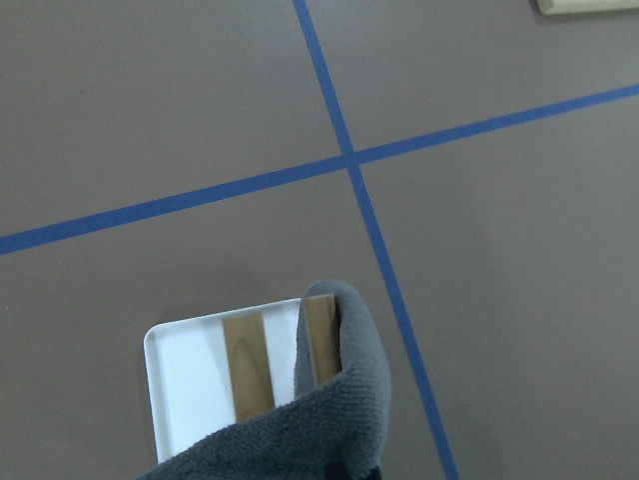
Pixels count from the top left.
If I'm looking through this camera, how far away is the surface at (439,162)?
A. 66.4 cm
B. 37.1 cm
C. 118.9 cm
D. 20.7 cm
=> B
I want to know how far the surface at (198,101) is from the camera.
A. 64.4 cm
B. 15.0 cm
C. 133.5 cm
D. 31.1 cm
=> D
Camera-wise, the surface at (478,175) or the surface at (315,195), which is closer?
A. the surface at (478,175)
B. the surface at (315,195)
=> B
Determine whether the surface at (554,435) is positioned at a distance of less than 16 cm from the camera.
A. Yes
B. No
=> B
